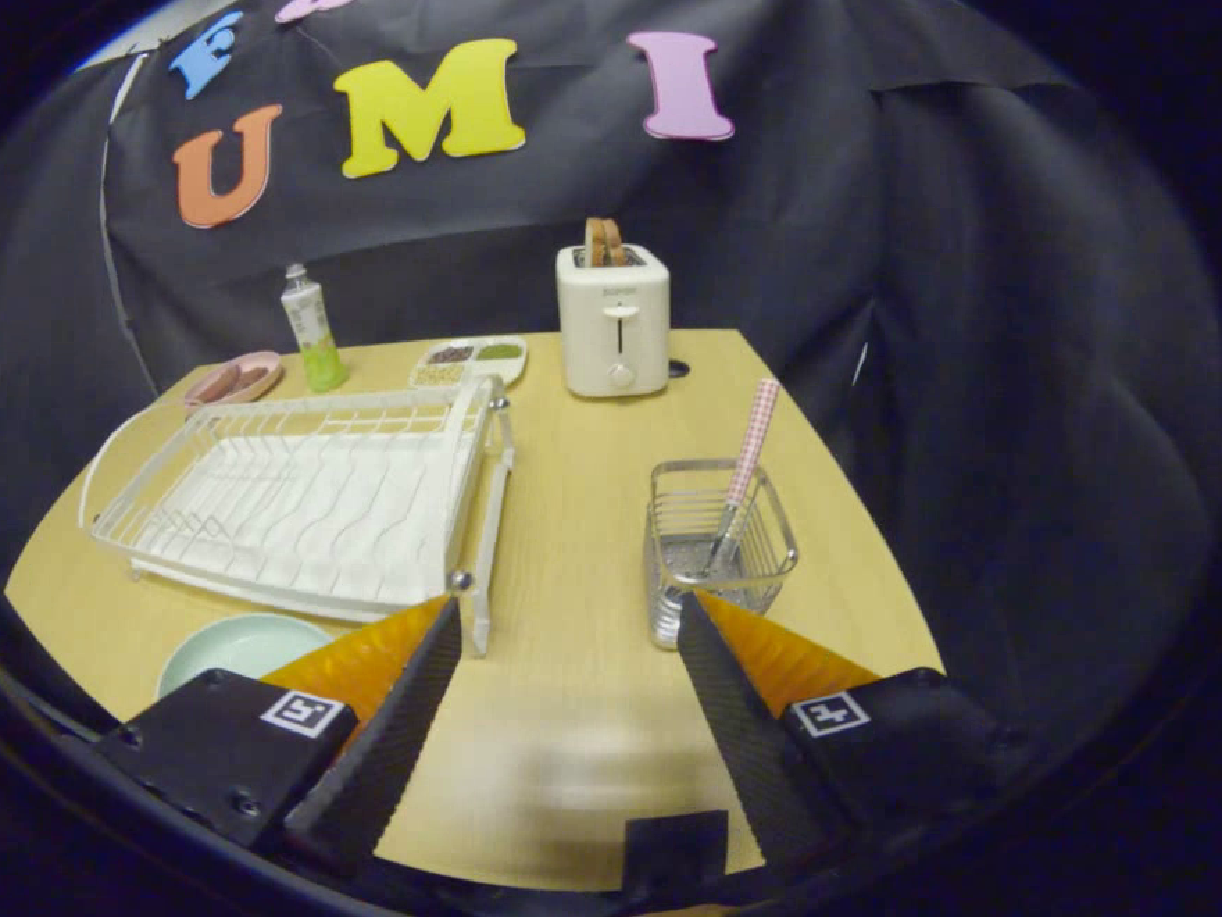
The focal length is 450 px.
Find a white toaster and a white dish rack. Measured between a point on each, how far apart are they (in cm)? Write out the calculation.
White toaster: pixel (608, 296), depth ~ 43.8 cm
White dish rack: pixel (293, 507), depth ~ 35.0 cm
Difference across the image ~ 38.0 cm
Depth difference = 43.8 - 35.0 = 8.8 cm
Total distance = sqrt(difference across the image**2 + depth difference**2) = sqrt(38.0**2 + 8.8**2) = 39.0 cm
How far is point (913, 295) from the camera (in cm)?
61.4
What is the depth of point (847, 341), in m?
0.818
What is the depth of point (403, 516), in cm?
35.2
